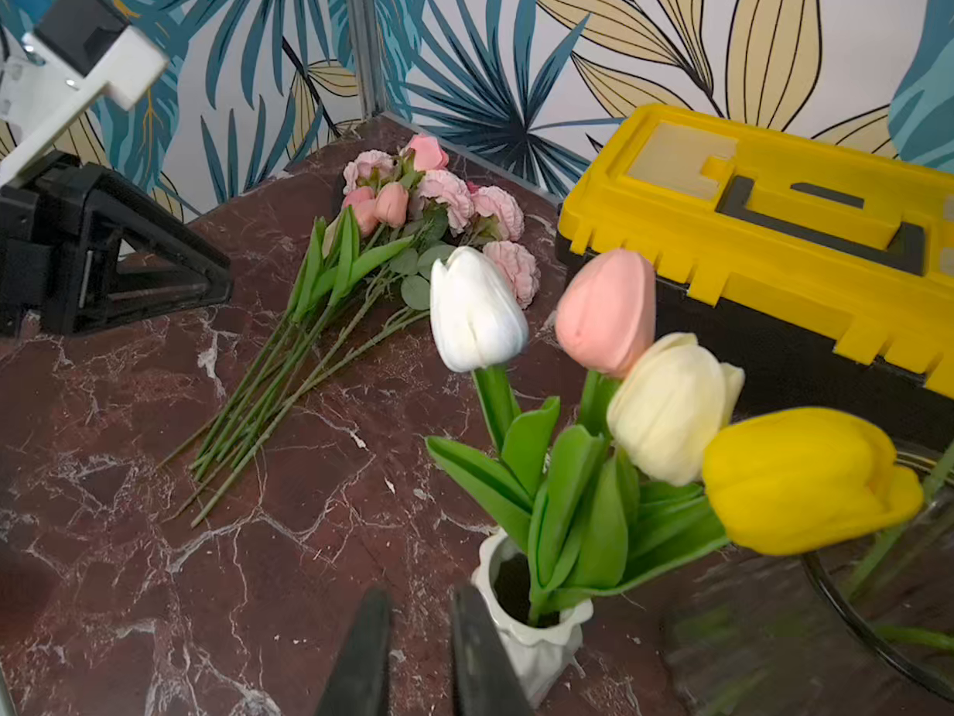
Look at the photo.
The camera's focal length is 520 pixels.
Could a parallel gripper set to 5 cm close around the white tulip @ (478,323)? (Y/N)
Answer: Y
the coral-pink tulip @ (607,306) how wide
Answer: I'd say 3.3 cm.
